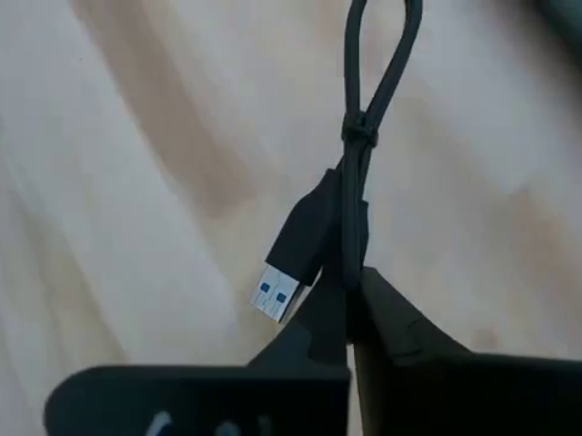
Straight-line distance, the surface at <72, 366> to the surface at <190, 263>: fifty-five millimetres.
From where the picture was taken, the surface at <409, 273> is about one hundred eighty millimetres away.
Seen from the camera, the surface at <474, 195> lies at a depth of two hundred two millimetres.
